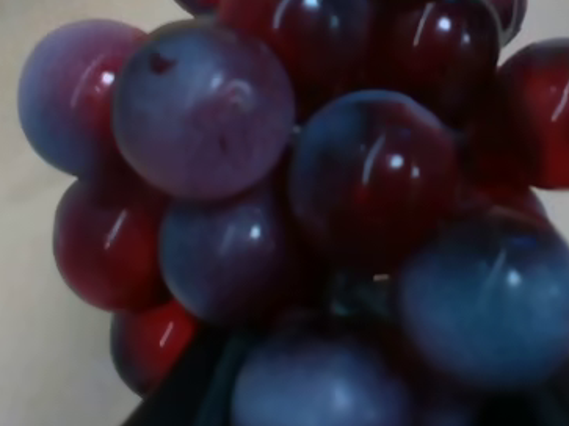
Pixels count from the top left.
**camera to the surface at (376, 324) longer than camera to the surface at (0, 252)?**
nope

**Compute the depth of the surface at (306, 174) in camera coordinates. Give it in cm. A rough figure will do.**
~9cm

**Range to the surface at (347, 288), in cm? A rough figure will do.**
~10cm

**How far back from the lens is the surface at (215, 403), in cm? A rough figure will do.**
~9cm

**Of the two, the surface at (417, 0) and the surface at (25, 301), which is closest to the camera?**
the surface at (417, 0)

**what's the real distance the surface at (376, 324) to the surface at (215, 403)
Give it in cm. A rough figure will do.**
~2cm

